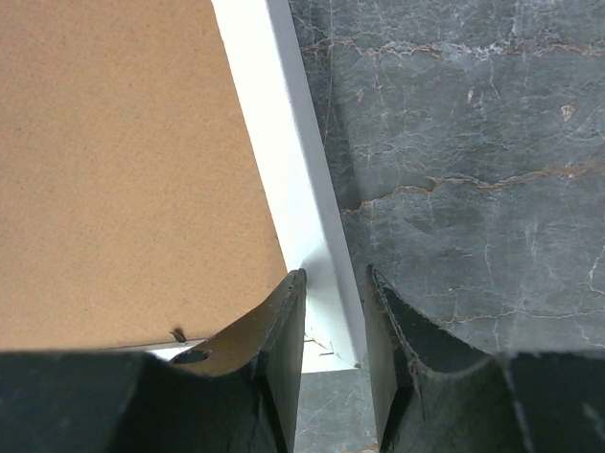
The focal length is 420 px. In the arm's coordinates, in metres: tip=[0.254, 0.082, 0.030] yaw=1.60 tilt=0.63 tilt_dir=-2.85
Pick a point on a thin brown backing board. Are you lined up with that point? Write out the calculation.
Thin brown backing board: pixel (105, 238)
Going straight down, the gripper lands at: (341, 265)
Error right in the picture ≈ -0.117 m
Error up in the picture ≈ 0.000 m
Picture right, in the arm's axes = (cos(yaw), sin(yaw)) = (cos(1.60), sin(1.60)) = (-0.029, 1.000)
Picture up, in the arm's axes = (-sin(yaw), cos(yaw)) = (-1.000, -0.029)
Move = error right * picture right + error up * picture up = -0.117 * (-0.029, 1.000) + 0.000 * (-1.000, -0.029) = (0.003, -0.117) m
Goal = tip + move = (0.254, 0.082) + (0.003, -0.117) = (0.257, -0.035) m
Distance to move = sqrt(0.003^2 + (-0.117)^2) = 0.117 m
Lined up (within 0.02 m)? 0.117 >= 0.02, so no
